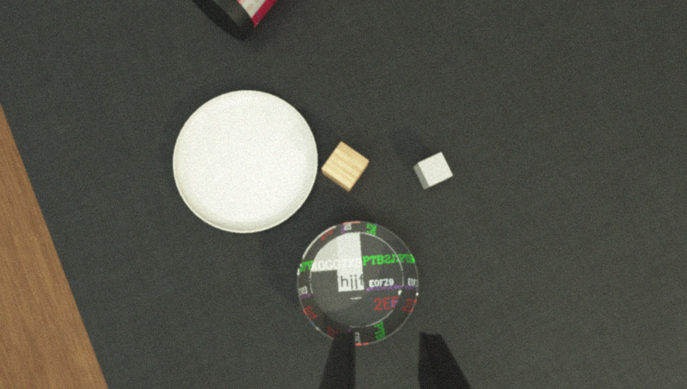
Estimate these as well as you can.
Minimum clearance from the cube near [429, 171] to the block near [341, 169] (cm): 4.7
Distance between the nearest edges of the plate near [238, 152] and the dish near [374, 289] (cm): 3.6
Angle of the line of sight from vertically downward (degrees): 6
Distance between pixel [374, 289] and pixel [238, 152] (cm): 18.8
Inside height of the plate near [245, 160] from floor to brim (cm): 0.8
